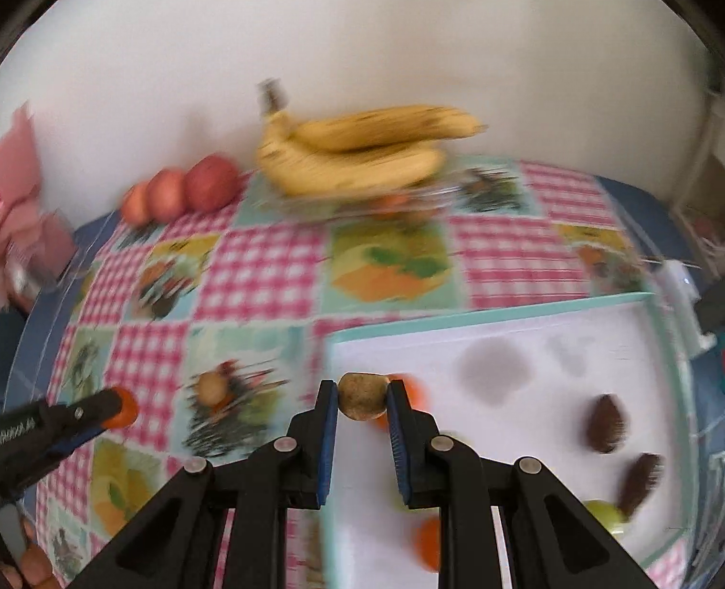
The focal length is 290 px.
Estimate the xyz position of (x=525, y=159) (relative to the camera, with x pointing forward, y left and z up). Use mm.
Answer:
(337, -230, 195)

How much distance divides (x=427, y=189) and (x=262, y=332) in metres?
0.177

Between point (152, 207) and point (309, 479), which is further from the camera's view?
point (152, 207)

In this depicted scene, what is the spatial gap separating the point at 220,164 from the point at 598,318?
0.433 m

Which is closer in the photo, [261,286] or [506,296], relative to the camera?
[506,296]

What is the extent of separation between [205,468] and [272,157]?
0.799 feet

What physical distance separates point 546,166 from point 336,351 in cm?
37.7

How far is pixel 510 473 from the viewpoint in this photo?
0.064m

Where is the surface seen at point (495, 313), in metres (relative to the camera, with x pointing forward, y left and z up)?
(0.182, -0.089, -0.012)

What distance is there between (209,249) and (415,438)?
11.72 inches

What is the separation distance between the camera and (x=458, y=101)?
0.293 meters

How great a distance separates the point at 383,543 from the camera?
132 millimetres

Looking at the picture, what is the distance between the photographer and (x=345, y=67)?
270 millimetres

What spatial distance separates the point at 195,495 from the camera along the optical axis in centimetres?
5.0

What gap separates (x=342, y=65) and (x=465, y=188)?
20.8cm

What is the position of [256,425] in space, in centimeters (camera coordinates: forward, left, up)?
(18.8, 7.7, -9.4)

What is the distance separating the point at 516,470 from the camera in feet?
0.200

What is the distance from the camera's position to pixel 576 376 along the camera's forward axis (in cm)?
17.2

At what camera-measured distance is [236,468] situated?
6.7 cm

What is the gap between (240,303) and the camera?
244mm

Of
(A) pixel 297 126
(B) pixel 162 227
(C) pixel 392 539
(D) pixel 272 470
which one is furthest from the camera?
(B) pixel 162 227

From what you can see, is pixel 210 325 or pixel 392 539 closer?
pixel 392 539

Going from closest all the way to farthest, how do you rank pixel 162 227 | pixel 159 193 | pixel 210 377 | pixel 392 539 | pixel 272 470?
pixel 272 470
pixel 392 539
pixel 210 377
pixel 159 193
pixel 162 227
